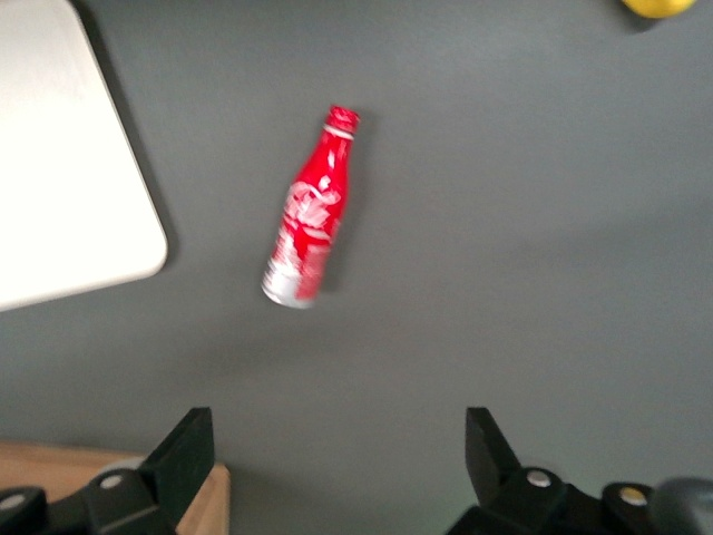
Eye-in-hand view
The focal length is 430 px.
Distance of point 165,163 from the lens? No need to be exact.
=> Around 41 centimeters.
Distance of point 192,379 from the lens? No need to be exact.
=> Around 49 centimeters.
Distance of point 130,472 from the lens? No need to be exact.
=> Around 10 centimeters.
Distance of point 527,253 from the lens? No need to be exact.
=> Around 44 centimeters.
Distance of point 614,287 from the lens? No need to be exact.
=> Around 46 centimeters.
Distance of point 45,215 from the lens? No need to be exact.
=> Around 43 centimeters.
